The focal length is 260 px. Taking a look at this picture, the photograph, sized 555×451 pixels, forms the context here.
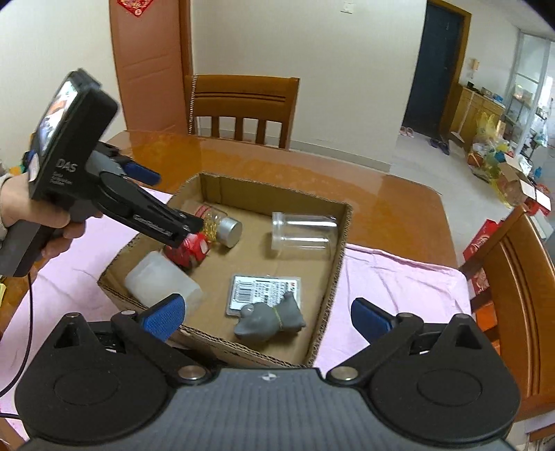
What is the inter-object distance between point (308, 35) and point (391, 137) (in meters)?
1.032

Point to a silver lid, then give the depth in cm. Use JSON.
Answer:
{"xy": [222, 226], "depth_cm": 34.6}

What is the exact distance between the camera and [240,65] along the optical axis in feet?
5.720

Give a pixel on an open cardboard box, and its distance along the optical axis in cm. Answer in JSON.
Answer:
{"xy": [342, 250], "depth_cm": 29.7}

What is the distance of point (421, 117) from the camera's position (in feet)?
9.808

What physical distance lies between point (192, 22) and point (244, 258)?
2.208 metres

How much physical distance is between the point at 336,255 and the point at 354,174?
283 mm

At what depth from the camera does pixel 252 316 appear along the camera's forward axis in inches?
9.54

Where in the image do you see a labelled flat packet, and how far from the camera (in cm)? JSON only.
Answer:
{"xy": [263, 289], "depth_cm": 30.8}

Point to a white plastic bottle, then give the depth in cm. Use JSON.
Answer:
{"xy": [161, 281], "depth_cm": 28.1}

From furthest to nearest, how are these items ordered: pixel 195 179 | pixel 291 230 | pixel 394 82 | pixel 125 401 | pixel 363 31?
pixel 394 82
pixel 363 31
pixel 195 179
pixel 291 230
pixel 125 401

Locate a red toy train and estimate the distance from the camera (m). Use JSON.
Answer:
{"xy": [190, 247], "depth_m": 0.324}

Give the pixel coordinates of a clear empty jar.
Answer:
(303,230)

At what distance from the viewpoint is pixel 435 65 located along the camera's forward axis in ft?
7.829

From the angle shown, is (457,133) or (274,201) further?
(457,133)

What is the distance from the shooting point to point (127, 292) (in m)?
0.292

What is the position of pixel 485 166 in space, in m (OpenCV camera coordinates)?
(2.668, -0.884, 2.249)

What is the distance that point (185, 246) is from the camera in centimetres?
32.0

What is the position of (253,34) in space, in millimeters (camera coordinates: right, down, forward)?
(-114, -1543, 1518)

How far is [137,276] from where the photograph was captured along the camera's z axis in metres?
0.282

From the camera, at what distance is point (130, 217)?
17.4 cm

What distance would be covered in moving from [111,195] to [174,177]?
1.234ft

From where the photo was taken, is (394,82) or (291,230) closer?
(291,230)
